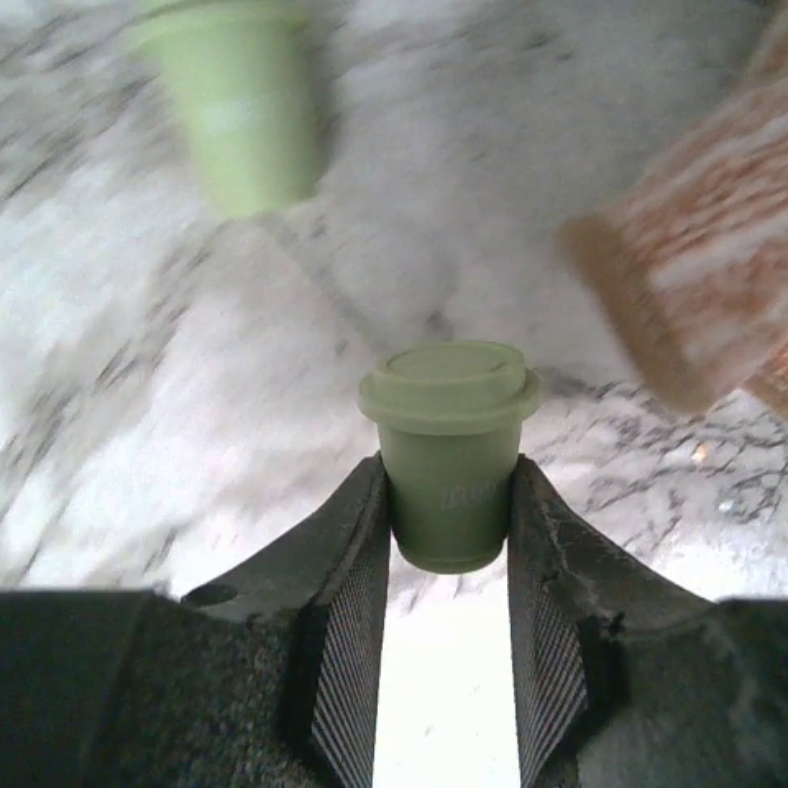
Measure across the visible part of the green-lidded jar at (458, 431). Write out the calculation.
Actual size ≈ 4.7 cm
Edges: (435, 344), (493, 559)
Size in the image = sqrt((493 - 435)^2 + (559 - 344)^2) = 223 px
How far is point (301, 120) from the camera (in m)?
0.137
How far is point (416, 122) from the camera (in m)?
0.157
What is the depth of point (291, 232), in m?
0.162
